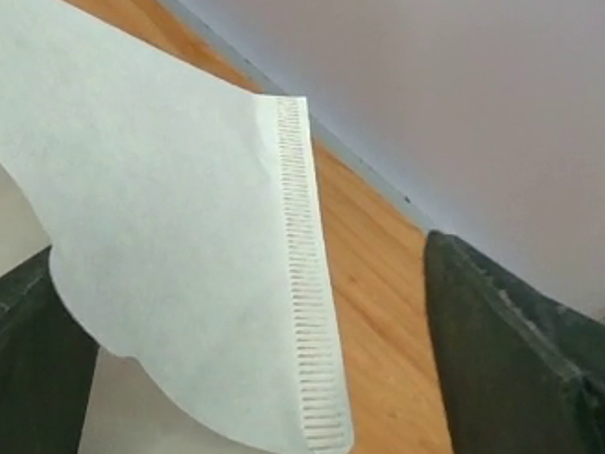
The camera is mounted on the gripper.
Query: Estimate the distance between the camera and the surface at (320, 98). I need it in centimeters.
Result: About 80.5 centimetres.
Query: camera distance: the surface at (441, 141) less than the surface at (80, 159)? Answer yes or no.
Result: No.
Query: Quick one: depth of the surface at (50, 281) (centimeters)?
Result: About 11.4 centimetres.
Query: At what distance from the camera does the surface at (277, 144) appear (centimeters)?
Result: About 18.4 centimetres.
